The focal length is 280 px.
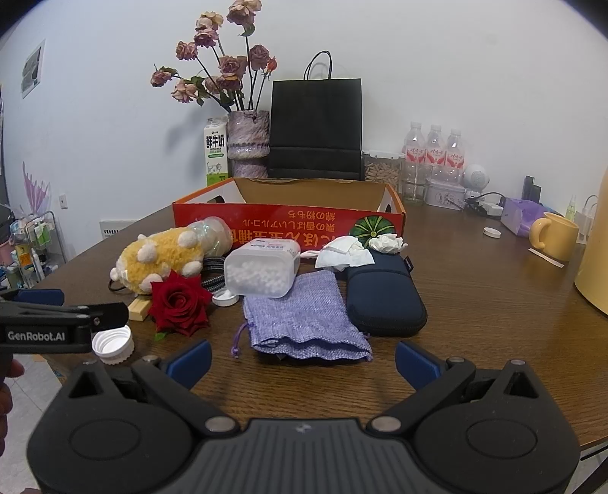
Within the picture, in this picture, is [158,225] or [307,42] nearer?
[158,225]

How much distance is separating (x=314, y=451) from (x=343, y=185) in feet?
1.793

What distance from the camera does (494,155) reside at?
0.683 m

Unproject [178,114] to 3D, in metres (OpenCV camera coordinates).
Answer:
(-0.471, -0.593, 0.856)

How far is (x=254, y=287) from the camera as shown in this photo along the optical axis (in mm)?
271

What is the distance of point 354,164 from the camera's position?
712 mm

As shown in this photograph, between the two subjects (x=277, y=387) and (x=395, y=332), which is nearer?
(x=277, y=387)

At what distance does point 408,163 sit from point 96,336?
77.1 cm

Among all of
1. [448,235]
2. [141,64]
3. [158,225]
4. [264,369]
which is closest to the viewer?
[264,369]

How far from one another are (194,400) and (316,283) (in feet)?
0.784

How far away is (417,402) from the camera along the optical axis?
6.4 cm

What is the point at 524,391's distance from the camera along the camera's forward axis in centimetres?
6.5

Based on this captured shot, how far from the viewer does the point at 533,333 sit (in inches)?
9.08

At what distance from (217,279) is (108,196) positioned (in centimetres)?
122.4

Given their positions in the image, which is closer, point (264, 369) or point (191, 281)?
point (264, 369)

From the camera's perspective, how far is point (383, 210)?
1.700 feet

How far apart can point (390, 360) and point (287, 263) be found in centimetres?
12.9

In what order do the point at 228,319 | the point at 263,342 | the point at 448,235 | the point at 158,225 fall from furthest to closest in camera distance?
the point at 158,225
the point at 448,235
the point at 228,319
the point at 263,342

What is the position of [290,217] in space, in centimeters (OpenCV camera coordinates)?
(-1.8, -7.2, 36.0)

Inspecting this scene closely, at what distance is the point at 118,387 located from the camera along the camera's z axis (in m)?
0.072

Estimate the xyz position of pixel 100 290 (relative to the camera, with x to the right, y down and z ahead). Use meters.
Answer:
(-0.273, 0.022, 0.305)

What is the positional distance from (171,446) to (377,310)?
0.212 meters

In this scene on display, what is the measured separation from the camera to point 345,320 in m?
0.252
